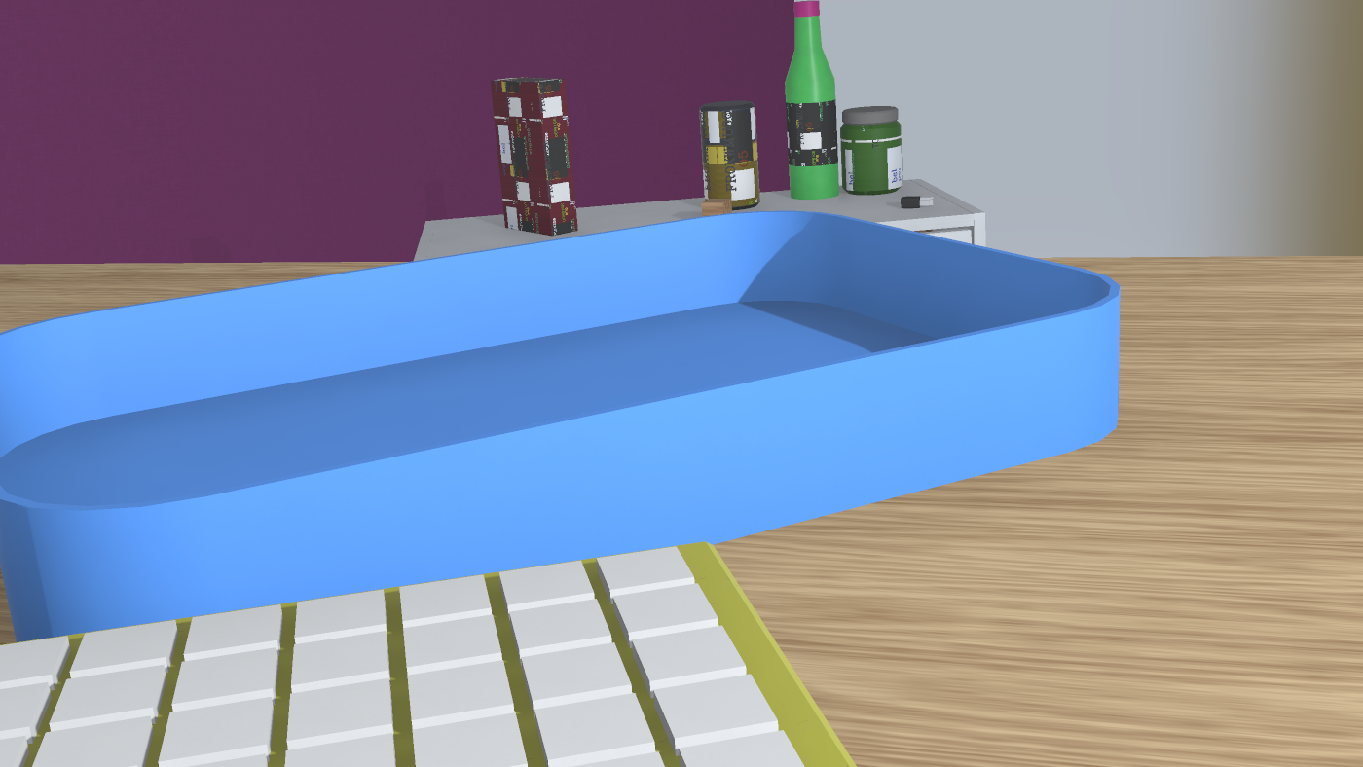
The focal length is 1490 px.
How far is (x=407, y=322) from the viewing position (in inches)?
19.68

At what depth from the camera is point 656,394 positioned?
1.460 feet

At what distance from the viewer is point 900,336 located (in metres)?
0.491

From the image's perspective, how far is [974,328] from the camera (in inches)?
18.35

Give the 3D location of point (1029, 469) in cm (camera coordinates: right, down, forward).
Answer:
(8.7, 2.1, 37.0)

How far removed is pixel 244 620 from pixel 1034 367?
19.9 centimetres

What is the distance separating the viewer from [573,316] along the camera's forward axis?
52.7 cm

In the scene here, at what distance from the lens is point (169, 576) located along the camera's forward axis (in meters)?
0.284

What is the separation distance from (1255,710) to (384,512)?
0.167m

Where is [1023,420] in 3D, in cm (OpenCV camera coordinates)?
(8.5, 0.9, 37.1)

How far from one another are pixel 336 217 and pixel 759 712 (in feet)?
12.668

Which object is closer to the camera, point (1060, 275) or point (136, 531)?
point (136, 531)

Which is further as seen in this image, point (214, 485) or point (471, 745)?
point (214, 485)

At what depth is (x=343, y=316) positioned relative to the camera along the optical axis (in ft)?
1.606

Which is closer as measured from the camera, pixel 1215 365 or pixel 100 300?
pixel 1215 365

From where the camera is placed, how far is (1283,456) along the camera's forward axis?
0.367 metres

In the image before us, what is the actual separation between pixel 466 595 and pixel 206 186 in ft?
11.710

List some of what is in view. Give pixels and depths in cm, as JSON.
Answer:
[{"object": "tray", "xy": [518, 366], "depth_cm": 48.7}]
